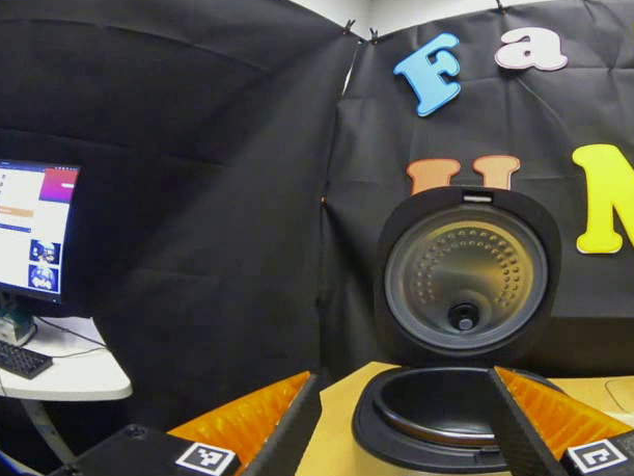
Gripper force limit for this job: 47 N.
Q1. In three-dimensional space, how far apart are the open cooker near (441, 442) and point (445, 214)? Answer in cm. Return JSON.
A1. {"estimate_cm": 24.0}

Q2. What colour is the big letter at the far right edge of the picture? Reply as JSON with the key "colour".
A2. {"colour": "yellow"}

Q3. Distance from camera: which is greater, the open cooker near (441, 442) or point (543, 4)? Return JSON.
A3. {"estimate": "point (543, 4)"}

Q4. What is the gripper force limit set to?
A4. The gripper force limit is 47 N.

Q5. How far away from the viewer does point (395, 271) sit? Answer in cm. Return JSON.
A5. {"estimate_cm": 34.8}

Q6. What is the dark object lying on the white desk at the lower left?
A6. It is a computer keyboard.

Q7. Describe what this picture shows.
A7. An open rice cooker sits on a table between two orange gripper fingers, with black cloth and colourful letters behind it and a computer screen off to the left.

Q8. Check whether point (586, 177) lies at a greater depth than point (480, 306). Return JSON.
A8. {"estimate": true}

